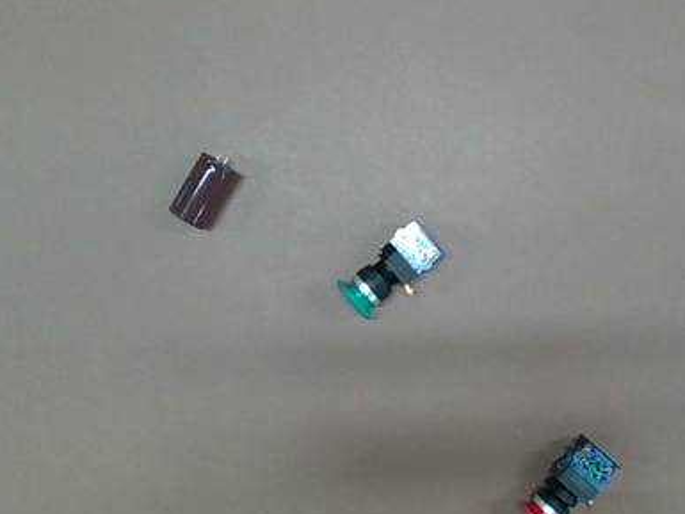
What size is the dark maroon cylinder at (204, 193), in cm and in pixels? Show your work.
Physical size ≈ 5.5 cm
Edge pixels: (186, 223), (225, 159)
Size in pixels = √((225 − 186)² + (223 − 159)²) = 75 px
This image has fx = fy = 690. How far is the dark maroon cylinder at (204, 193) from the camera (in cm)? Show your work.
Depth = focal length × physical size ÷ size in pixels = 690 × 5.5 ÷ 75 = 50.6 cm
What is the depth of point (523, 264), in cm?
53.9
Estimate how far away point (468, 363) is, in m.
0.55
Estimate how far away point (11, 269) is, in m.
0.54
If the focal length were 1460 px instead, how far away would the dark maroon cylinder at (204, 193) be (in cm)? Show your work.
Depth = focal length × physical size ÷ size in pixels = 1460 × 5.5 ÷ 75 = 107.1 cm
